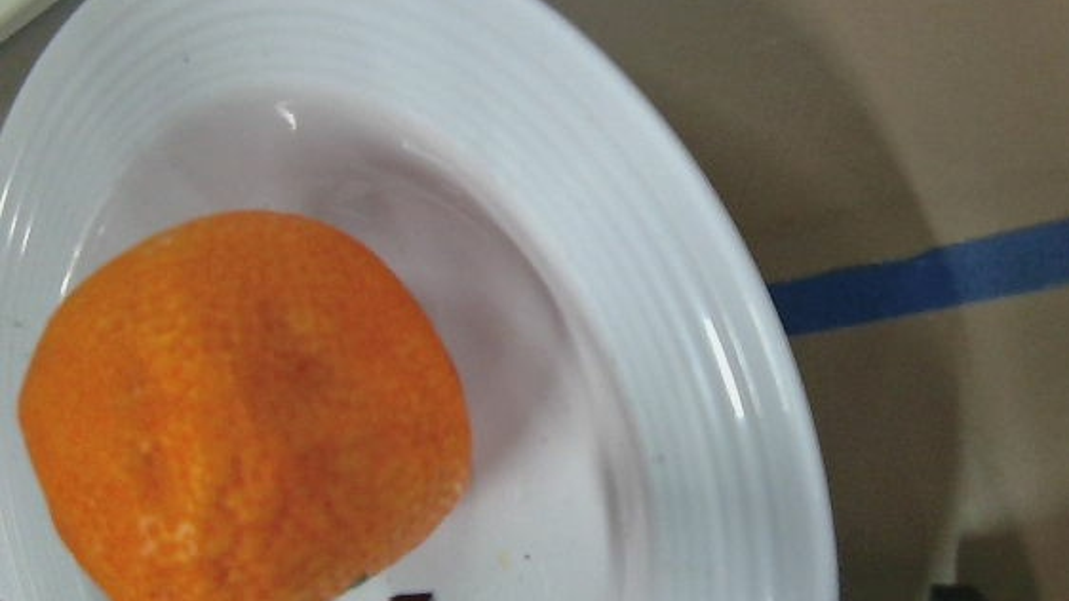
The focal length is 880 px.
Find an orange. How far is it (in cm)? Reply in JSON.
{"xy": [248, 421], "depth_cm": 13.3}
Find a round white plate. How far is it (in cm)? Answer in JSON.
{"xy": [632, 571], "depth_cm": 15.7}
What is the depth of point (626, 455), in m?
0.147
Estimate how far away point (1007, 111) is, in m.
0.135
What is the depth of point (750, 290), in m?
0.124
